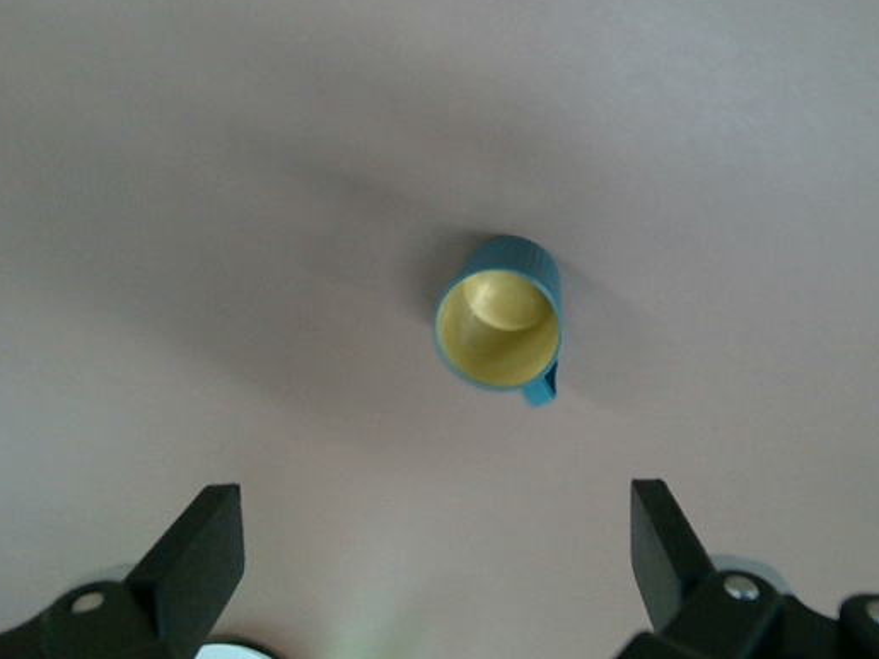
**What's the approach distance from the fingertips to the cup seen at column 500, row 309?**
336 millimeters.

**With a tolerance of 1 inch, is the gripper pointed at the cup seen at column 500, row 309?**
Nope.

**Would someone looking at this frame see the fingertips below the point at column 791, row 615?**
Nope.

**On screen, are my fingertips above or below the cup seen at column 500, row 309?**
Below.

